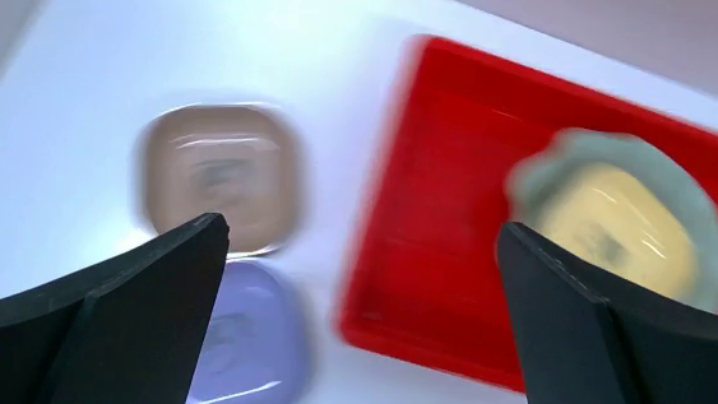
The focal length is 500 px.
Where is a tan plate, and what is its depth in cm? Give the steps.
Pixel: (225, 159)
Endpoints: (143, 179), (299, 179)
Span in the image = 299 − 143 = 156 px
Physical span ≈ 14.4 cm
Depth = focal length × physical span / span in the image = 500 × 14.4 / 156 = 46.2 cm
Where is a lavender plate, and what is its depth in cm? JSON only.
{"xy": [254, 370], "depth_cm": 44.4}
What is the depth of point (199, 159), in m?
0.484
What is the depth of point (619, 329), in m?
0.074
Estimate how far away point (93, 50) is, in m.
0.498
